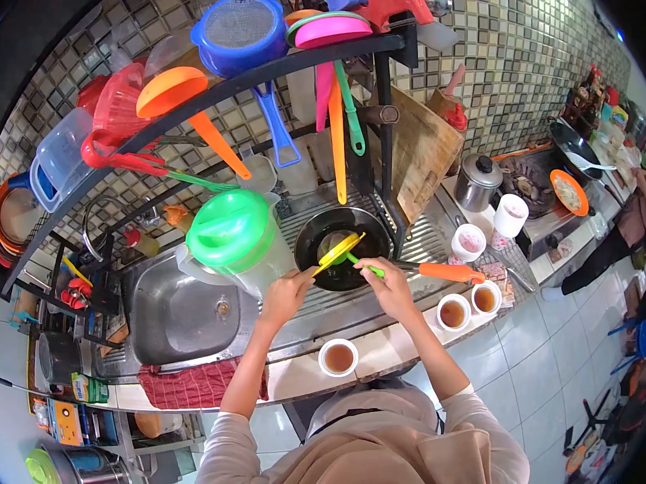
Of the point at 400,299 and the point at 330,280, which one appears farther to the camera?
the point at 330,280

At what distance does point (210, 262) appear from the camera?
1.273 ft

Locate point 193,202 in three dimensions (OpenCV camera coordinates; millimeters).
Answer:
(-401, -126, 692)

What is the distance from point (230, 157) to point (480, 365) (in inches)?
59.15

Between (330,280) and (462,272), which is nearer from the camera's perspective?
(462,272)

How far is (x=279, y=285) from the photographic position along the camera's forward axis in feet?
1.392

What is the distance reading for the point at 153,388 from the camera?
484 mm

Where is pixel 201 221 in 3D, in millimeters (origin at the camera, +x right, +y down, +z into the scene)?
(-212, -38, 397)

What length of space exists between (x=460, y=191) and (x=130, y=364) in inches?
44.33

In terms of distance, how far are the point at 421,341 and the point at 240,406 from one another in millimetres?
323

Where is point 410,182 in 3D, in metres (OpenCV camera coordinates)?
(0.164, -0.111, 0.436)

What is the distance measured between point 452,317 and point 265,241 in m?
0.434

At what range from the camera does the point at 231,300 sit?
0.749 metres

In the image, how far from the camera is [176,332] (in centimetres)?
71.3

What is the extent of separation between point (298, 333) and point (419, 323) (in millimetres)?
289

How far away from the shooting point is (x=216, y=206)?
15.61 inches

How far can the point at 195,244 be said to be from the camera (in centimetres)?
39.0

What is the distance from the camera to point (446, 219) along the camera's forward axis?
596 millimetres

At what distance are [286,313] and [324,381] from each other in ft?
0.637

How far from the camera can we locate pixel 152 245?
2.436ft
